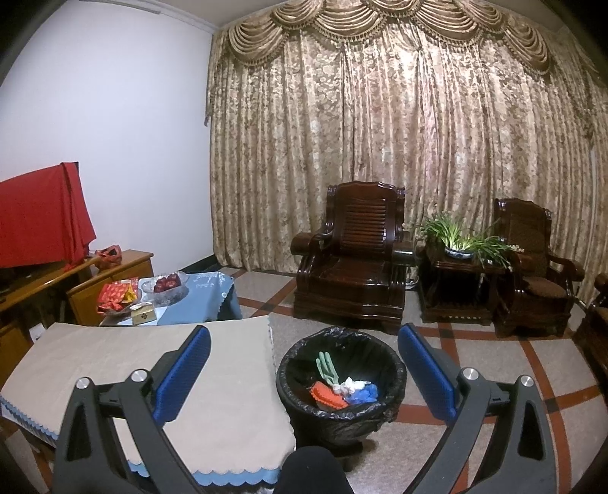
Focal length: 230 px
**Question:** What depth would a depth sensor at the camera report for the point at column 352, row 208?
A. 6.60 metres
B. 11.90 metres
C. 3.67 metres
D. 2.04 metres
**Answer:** D

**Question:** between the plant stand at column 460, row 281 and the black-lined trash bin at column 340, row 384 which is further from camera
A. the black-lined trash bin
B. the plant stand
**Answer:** B

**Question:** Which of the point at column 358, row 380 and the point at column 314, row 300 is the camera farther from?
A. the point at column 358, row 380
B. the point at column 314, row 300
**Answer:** B

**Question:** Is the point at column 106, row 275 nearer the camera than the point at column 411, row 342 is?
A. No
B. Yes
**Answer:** A

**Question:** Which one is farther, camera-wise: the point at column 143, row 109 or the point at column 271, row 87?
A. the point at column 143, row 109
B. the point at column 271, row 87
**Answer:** B

